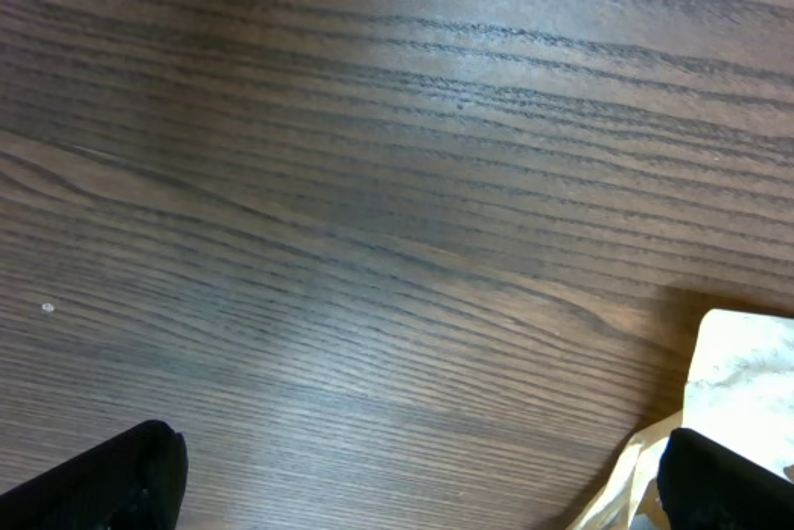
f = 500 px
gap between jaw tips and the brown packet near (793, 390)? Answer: Around 164 mm, I'd say.
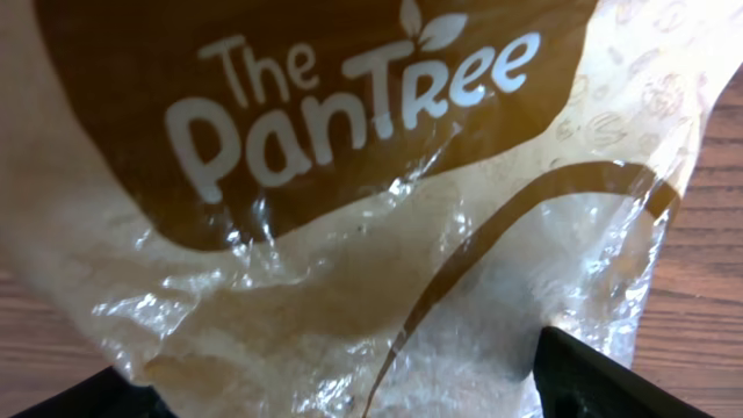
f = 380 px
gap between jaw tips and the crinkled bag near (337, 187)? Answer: Around 42 mm, I'd say.
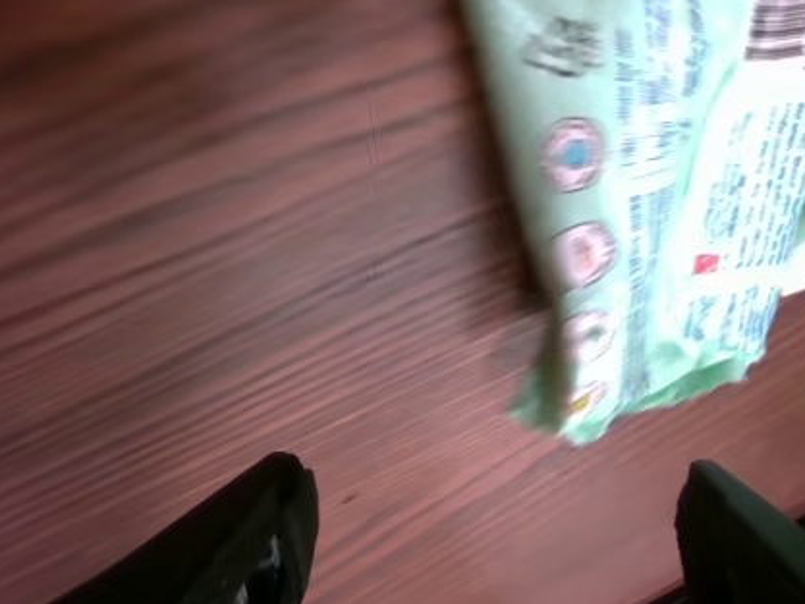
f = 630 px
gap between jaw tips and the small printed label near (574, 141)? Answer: Around 58 mm, I'd say.
